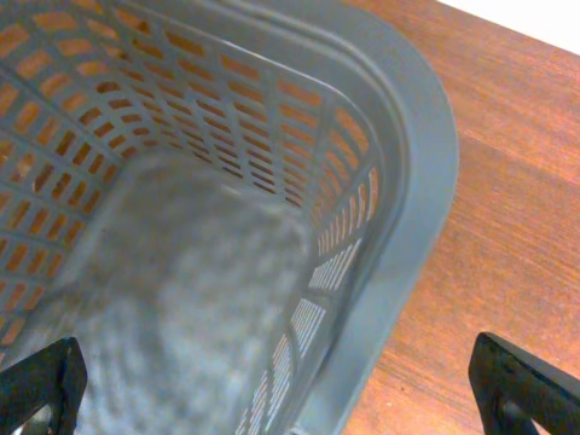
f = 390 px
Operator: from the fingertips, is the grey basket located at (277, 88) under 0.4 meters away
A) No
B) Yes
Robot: B
